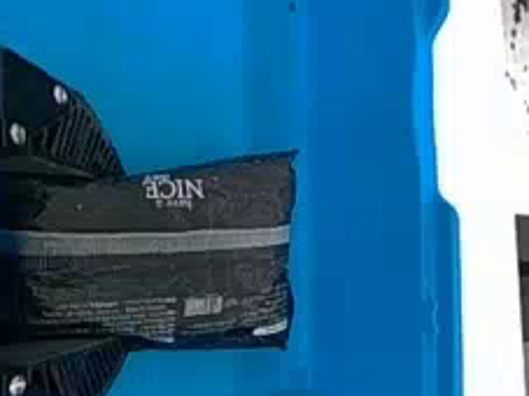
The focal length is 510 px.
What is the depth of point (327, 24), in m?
0.253
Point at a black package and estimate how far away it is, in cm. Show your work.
Position in the image: (143, 257)
Edge pixels: (125, 181), (129, 347)
Size in the image = √((129 − 125)² + (347 − 181)²) = 166 px
Physical size ≈ 5.6 cm
Distance from the camera = focal length × physical size / size in the image = 510 × 5.6 / 166 = 17.2 cm
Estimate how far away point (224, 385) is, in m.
0.227
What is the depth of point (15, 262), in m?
0.155
